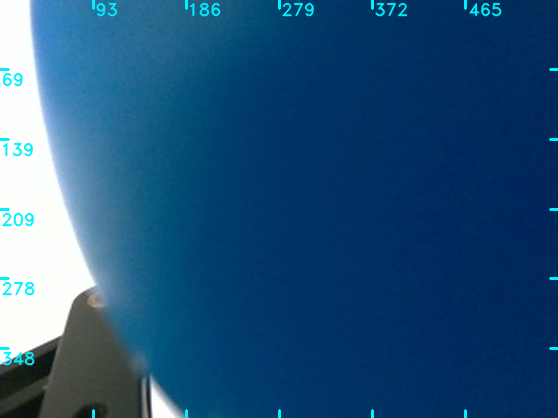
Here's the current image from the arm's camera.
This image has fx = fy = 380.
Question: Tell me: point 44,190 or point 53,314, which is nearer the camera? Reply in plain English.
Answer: Point 53,314 is closer.

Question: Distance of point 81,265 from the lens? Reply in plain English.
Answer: 17.7 centimeters from the camera.

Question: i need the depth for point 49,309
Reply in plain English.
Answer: Estimated at 16.3 centimeters.

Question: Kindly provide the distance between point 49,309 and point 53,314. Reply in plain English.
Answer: Just about 0.3 centimeters.

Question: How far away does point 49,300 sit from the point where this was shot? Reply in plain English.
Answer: I'd say 16.5 centimeters.

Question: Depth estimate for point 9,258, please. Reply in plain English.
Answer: Around 17.7 centimeters.

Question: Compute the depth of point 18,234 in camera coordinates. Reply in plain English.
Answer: Estimated at 18.6 centimeters.

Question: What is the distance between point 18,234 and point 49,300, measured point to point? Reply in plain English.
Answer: ~4.5 centimeters

